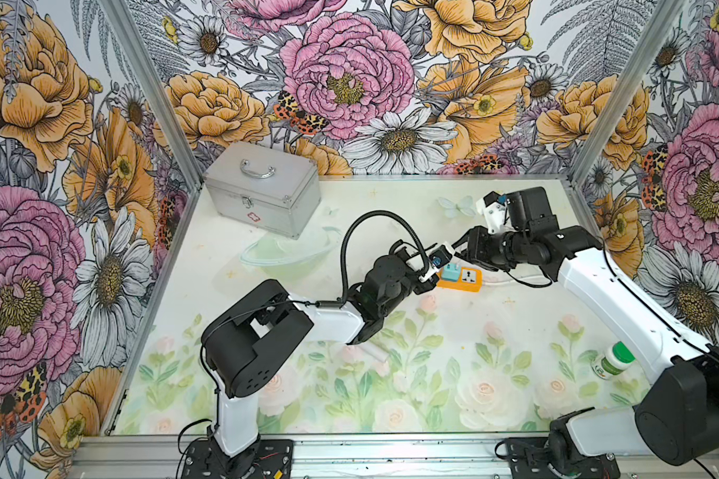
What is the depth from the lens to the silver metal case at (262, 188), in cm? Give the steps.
Real size ≈ 20.6 cm
Opposite edges: (255, 226), (268, 151)
Size in pixels = √((268 - 255)² + (226 - 151)²) = 76 px
Focal length ≈ 400 px
Depth = focal length × real size / size in pixels = 400 × 20.6 / 76 = 108.4 cm
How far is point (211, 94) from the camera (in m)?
1.053
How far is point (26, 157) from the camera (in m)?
0.655
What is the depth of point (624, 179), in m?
1.055
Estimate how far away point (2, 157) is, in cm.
61.3
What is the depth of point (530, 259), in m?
0.622
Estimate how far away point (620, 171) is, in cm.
107.1
